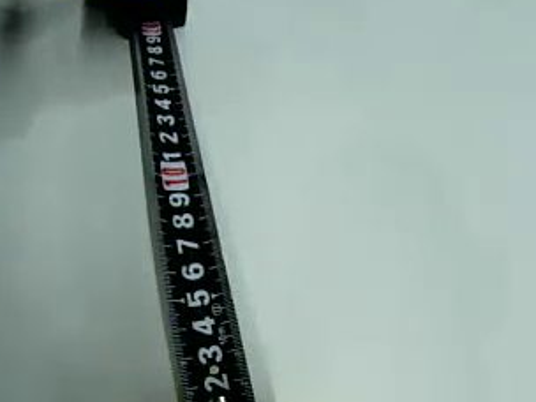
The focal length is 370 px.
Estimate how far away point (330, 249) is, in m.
0.144
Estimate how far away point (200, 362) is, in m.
0.113
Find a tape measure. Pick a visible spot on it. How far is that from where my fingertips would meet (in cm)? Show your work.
Where the fingertips would meet: at (241, 399), depth: about 12.5 cm
Tape measure: at (208, 353), depth: about 11.4 cm
Ahead = object depth - fingertip depth = 11.4 - 12.5 = -1.1 cm
Right of the fingertips: about -1.1 cm
Down from the fingertips: about -2.3 cm
Distance = sqrt(ahead^2 + right^2 + down^2) = sqrt((-1.1)^2 + (-1.1)^2 + (-2.3)^2) = 2.8 cm
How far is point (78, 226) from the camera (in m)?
0.152
